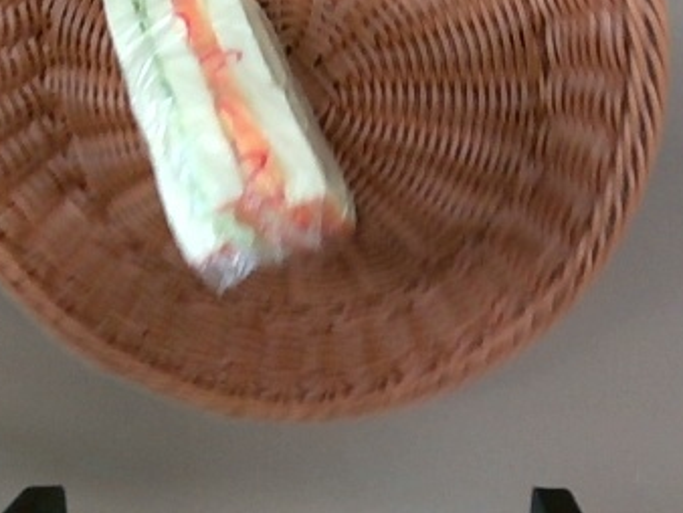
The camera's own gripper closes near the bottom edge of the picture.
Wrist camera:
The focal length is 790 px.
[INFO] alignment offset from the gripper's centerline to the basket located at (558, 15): Right by 3.6 in / up by 4.7 in.
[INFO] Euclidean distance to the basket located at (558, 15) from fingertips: 9.0 in.
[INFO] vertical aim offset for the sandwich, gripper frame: Up by 3.5 in.
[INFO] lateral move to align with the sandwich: Left by 1.3 in.
